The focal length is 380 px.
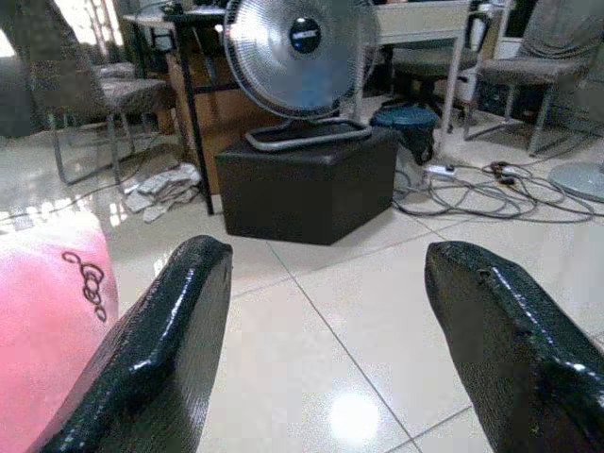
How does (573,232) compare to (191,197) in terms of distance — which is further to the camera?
(191,197)

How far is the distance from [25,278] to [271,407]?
0.607 meters

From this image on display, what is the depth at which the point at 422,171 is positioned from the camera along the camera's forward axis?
1.419 meters

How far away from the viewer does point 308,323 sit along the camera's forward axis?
0.925 metres

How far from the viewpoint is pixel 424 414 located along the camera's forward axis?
73.3 cm

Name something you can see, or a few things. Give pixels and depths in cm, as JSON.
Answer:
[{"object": "fan", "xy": [297, 67], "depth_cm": 107.3}]

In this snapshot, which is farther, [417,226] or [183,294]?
[417,226]

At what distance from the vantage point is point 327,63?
1.082 metres

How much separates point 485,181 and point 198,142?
1067 mm

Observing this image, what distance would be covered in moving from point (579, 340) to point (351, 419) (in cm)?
75.9

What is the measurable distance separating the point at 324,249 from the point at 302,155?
0.291 m

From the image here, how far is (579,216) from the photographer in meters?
1.246

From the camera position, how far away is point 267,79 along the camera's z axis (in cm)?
106.8

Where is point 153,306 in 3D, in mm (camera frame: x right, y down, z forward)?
(-25, 14, 65)

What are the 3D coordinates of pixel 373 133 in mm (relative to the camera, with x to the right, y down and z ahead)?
(219, -278, 1194)

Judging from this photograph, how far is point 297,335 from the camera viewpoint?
2.943 ft

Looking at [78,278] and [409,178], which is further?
[409,178]

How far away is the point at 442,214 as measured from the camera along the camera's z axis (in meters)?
1.290
